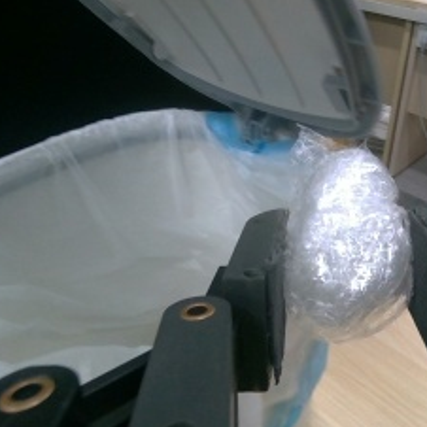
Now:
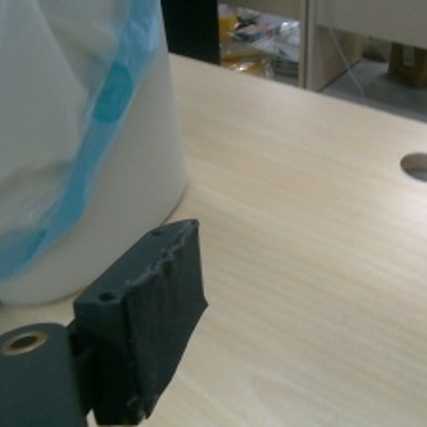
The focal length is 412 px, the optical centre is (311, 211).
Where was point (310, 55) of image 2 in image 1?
[397, 136]
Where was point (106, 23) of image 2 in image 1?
[296, 380]
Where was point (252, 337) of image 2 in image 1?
out of view
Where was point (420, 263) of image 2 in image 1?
out of view
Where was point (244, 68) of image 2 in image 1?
[329, 142]
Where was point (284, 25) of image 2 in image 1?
hidden
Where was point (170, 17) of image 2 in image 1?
hidden
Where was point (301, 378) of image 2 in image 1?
out of view
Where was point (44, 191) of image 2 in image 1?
out of view
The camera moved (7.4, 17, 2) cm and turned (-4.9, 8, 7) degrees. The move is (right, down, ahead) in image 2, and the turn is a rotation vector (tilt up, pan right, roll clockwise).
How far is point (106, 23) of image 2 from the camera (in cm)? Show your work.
Same point in image 1: (296, 380)
Lens distortion: small
With the camera's turn undone = (296, 380) rotated by (4.9, -8, -7) degrees = (258, 346)
Parallax in y = 346 - 23 = 323 px
Pixels from centre = 346 - 211 = 135 px
Depth = (focal length * move down - pixels from centre * move ahead) / parallax = (412 * 17 - 135 * 2) / 323 = (7004 - 270) / 323 = 6734 / 323 = 20.8 cm
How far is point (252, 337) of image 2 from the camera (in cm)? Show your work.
Same point in image 1: out of view, so can't triangulate
Depth: about 25.6 cm
